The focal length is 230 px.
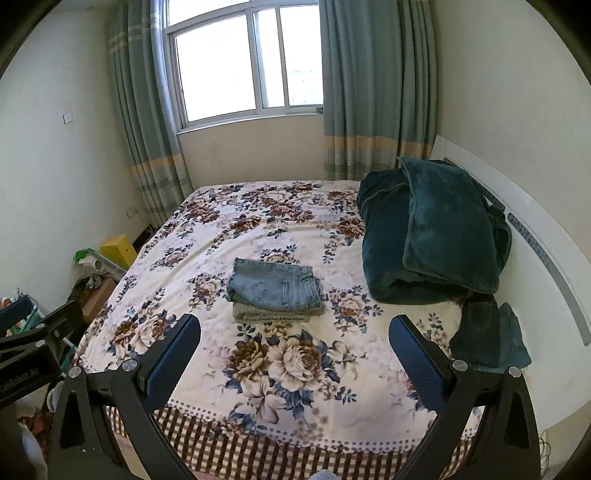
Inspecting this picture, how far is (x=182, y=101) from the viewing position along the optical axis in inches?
63.46

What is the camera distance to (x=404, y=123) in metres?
1.35

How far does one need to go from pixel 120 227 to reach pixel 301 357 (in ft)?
7.14

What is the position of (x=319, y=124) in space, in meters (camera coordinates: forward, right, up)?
(1.553, 0.209, 0.981)

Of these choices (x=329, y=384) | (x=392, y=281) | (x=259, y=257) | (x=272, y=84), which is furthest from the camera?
(x=272, y=84)

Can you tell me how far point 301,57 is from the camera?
1302 millimetres

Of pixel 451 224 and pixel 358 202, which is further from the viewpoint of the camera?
pixel 358 202

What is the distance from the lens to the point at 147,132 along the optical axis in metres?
1.54

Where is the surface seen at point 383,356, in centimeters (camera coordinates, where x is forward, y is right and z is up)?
(63.7, 29.3, -34.2)

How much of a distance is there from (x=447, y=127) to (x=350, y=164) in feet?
2.75

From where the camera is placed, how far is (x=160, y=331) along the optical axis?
29.31 inches

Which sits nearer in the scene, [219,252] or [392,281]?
[392,281]

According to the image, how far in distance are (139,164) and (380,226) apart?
2.20 m

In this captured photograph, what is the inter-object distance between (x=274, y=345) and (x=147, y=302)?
2.039 ft

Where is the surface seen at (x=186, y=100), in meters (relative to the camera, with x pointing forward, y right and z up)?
(1.644, -1.018, 1.441)

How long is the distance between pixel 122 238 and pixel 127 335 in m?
1.24

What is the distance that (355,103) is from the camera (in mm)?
1347

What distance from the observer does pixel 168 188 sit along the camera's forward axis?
1.94 m

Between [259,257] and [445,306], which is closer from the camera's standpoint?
[445,306]

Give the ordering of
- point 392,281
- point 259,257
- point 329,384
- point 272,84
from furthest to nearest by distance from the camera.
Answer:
1. point 272,84
2. point 259,257
3. point 392,281
4. point 329,384

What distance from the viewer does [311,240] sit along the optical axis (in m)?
1.11

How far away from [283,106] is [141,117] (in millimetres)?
1292

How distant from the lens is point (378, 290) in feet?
2.52
